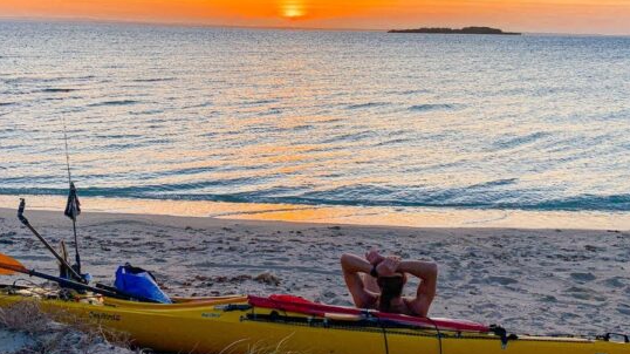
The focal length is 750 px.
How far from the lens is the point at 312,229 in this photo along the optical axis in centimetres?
1154

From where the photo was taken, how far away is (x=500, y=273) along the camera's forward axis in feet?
30.3

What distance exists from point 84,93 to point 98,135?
41.6 feet

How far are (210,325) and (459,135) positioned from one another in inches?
681

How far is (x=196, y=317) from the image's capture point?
6249mm

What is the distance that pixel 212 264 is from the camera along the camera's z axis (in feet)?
30.9

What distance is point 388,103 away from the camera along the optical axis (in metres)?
30.9

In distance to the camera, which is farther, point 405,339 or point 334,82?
point 334,82

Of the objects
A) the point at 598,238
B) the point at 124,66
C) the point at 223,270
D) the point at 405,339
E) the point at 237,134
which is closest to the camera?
the point at 405,339

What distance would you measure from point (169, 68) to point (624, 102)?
2850 cm

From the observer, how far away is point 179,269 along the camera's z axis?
918 cm

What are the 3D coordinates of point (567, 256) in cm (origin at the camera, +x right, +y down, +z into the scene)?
(342, 107, 1024)

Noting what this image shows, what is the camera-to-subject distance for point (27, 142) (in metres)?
19.5

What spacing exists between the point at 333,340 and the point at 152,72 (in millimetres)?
42144

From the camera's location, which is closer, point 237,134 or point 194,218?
point 194,218

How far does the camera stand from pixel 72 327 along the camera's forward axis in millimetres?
5795

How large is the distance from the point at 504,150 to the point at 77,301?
1528 cm

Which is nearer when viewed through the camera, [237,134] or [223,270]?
[223,270]

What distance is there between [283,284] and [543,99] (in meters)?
29.0

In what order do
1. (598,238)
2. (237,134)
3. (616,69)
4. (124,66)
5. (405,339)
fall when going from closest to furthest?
(405,339) → (598,238) → (237,134) → (124,66) → (616,69)

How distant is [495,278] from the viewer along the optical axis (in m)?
9.05

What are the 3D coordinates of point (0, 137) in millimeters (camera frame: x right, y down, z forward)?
(-8568, -1069, 20162)

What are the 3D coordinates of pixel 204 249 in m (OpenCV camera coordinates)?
(-1.51, 0.98, 10.19)
